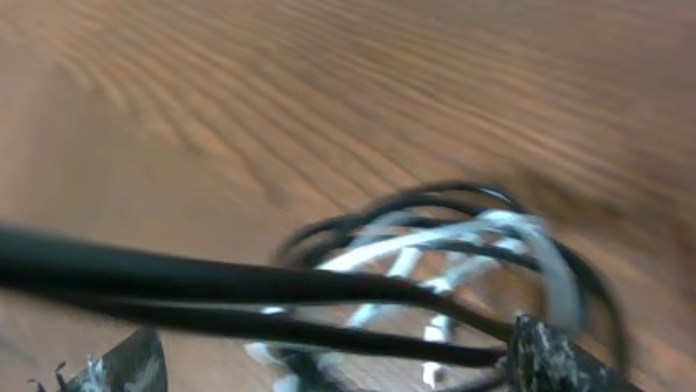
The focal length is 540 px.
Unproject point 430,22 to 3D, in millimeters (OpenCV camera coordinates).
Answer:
(46, -97, 299)

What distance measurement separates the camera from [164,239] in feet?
1.125

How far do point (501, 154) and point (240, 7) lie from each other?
22.7cm

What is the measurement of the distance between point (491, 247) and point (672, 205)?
0.071 metres

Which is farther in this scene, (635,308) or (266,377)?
(266,377)

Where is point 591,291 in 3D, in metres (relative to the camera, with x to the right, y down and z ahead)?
(0.098, 0.038, 0.221)

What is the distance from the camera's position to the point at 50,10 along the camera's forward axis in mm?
520

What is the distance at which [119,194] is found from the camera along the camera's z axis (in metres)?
0.379

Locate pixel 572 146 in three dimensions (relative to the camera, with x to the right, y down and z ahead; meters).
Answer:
(0.099, -0.022, 0.242)

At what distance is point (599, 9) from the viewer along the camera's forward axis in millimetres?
256

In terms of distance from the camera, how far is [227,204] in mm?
327

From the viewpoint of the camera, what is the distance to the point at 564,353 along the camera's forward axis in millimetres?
82

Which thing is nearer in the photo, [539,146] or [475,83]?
[539,146]

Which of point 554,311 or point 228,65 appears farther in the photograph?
point 228,65

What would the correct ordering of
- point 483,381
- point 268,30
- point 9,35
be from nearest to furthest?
point 483,381 < point 268,30 < point 9,35

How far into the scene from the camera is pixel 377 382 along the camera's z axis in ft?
0.817

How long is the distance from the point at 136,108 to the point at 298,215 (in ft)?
0.606

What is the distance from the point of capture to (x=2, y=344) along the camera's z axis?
1.281 feet

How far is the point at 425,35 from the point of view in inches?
11.70

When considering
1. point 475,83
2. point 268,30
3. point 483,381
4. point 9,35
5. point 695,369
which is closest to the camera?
point 695,369

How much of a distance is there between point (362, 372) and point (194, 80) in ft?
0.785

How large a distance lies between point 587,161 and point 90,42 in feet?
1.386

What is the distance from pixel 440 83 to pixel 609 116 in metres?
0.083
